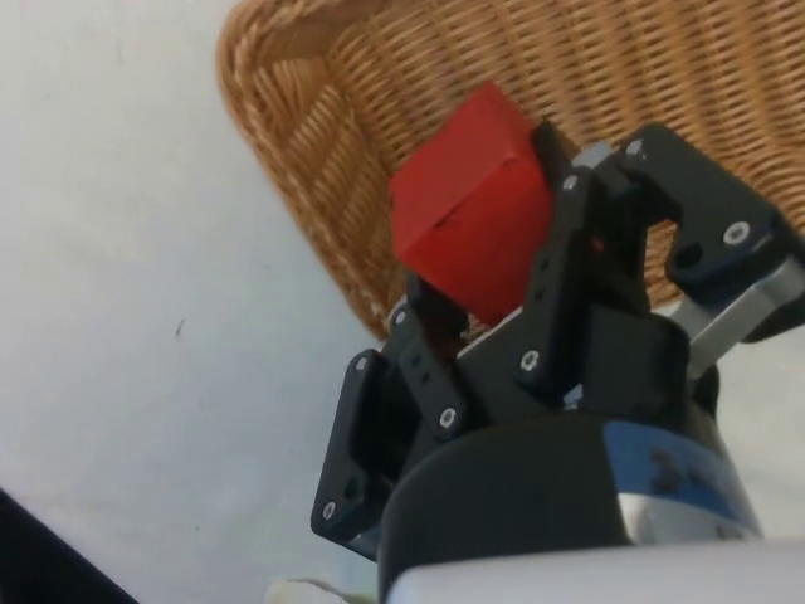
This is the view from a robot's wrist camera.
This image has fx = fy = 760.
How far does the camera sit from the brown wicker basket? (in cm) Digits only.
34.7

